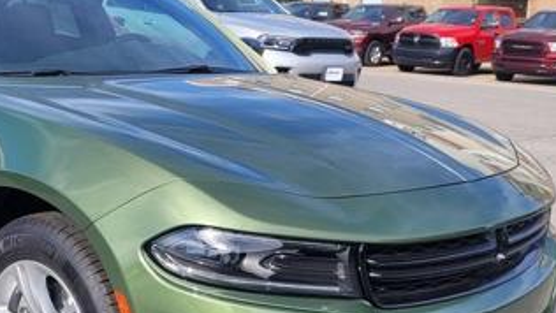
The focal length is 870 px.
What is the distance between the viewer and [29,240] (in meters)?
2.43

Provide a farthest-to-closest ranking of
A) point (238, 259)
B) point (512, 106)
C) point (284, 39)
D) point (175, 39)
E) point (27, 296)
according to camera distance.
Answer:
1. point (512, 106)
2. point (284, 39)
3. point (175, 39)
4. point (27, 296)
5. point (238, 259)

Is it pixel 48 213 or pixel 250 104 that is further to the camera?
pixel 250 104

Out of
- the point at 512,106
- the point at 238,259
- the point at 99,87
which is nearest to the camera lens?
the point at 238,259

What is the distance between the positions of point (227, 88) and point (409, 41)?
19.3 metres

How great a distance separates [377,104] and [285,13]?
8.73 meters

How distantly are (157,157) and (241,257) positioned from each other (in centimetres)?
38

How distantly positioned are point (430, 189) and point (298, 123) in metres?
0.54

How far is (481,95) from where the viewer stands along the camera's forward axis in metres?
16.0

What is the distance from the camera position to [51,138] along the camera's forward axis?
245cm

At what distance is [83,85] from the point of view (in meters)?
2.99

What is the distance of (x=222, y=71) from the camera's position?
368 cm

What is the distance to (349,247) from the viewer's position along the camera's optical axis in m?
2.19

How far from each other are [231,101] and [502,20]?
21.3 metres

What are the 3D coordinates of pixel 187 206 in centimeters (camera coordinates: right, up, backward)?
(-23, -12, -214)

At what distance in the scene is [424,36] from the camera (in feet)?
71.5

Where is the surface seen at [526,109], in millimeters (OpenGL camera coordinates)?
(3879, 721, -13915)

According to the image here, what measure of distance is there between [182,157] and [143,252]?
30cm

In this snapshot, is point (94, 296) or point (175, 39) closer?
point (94, 296)

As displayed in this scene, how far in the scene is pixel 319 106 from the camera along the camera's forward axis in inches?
126

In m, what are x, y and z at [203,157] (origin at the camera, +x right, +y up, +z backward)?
(-0.20, 0.00, -2.35)

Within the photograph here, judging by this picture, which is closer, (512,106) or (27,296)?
(27,296)

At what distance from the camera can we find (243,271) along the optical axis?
6.98 feet
